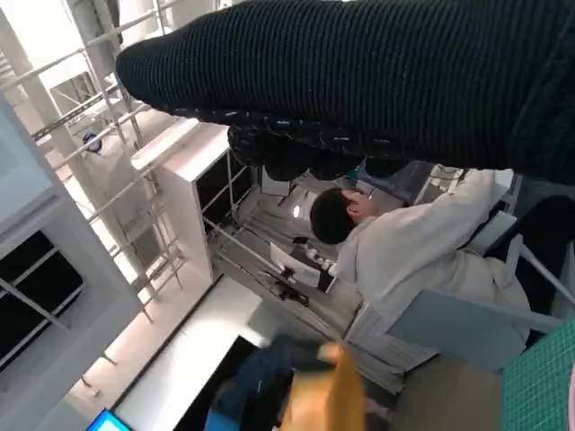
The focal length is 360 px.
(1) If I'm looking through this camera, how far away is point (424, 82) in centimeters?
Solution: 6.1 centimetres.
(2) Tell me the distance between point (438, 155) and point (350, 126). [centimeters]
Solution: 1.7 centimetres.
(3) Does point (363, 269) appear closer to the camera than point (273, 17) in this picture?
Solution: No.
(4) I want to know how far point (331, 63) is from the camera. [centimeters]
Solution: 6.5 centimetres.
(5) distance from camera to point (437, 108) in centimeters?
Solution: 6.2 centimetres.
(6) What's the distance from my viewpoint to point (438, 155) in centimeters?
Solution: 6.7 centimetres.
